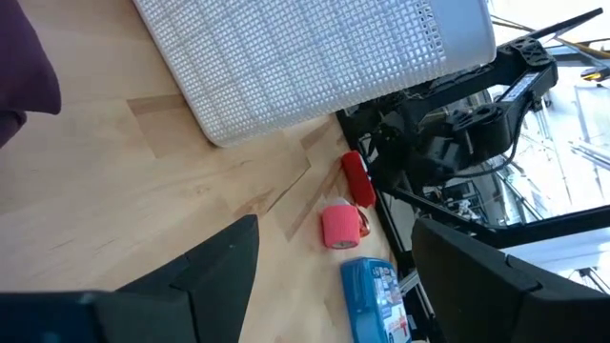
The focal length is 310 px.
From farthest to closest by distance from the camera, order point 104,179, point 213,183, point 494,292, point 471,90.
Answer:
point 471,90
point 213,183
point 104,179
point 494,292

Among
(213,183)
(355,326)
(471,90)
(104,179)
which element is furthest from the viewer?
(471,90)

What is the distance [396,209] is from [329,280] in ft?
1.519

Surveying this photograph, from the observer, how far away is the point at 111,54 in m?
0.216

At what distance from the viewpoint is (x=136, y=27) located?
244 millimetres

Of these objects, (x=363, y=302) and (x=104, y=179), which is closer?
(x=104, y=179)

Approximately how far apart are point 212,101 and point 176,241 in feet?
0.379

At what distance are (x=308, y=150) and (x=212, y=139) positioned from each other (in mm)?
231

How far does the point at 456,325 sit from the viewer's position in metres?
0.080

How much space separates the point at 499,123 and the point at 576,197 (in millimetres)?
3979

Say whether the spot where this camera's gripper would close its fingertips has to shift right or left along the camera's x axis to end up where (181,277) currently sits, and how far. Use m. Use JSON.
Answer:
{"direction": "left", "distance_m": 0.036}

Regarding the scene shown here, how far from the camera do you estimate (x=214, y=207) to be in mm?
265

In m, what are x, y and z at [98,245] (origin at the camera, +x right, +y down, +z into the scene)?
(-0.118, 0.040, 0.172)

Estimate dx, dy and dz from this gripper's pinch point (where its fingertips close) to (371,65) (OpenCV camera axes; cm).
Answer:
(3.3, -9.3, 9.8)

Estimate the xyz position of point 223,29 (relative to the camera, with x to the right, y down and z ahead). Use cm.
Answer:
(-6.3, -10.9, 22.9)

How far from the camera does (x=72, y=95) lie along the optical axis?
7.20 inches

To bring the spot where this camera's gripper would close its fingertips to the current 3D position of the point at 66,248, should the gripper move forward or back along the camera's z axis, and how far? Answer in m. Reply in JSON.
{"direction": "forward", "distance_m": 0.048}

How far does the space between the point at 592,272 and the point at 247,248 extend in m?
4.179

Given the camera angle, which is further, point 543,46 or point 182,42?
point 543,46

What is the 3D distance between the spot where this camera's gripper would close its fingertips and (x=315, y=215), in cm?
33.3

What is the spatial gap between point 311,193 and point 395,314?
8.99 inches

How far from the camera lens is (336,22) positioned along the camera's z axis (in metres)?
0.203

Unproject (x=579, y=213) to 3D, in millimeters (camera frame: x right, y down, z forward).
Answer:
(577, 83, 647)

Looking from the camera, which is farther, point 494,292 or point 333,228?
point 333,228

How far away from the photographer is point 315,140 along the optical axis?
0.530 metres

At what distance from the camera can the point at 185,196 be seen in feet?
0.784

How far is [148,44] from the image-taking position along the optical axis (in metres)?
0.249
